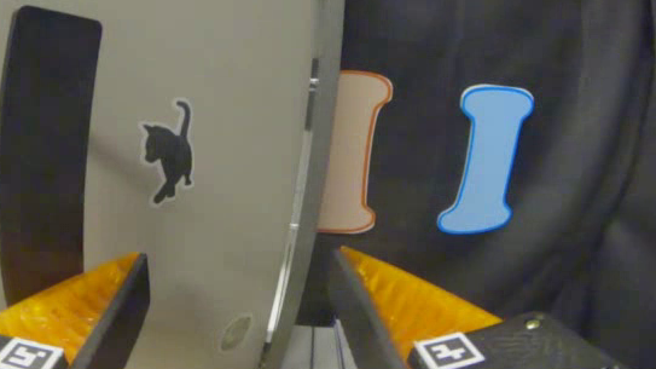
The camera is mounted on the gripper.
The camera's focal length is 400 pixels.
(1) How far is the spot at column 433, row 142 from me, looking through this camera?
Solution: About 0.670 meters from the camera.
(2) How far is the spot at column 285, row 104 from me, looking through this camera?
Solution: About 0.274 meters from the camera.
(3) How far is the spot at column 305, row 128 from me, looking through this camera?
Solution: About 0.305 meters from the camera.
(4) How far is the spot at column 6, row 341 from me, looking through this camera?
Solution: About 0.063 meters from the camera.
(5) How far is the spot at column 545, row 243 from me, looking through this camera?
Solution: About 0.741 meters from the camera.
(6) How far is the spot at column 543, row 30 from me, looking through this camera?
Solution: About 0.612 meters from the camera.
